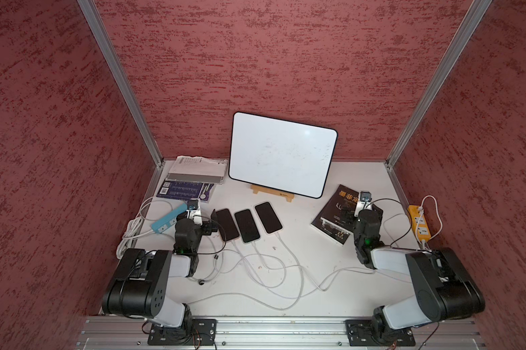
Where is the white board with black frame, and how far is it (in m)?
(291, 157), 0.983 m
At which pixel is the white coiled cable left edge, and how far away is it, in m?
(130, 233), 0.980 m
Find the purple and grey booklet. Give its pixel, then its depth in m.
(191, 178), 1.113 m
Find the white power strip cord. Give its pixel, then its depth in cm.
(420, 209), 101.6 cm
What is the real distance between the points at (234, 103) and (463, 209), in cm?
92.7
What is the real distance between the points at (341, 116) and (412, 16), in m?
0.405
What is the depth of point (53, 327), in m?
0.651
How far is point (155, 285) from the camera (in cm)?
45.7
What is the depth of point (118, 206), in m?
0.942
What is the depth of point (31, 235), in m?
0.588
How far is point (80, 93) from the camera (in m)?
0.743
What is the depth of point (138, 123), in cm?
106.5
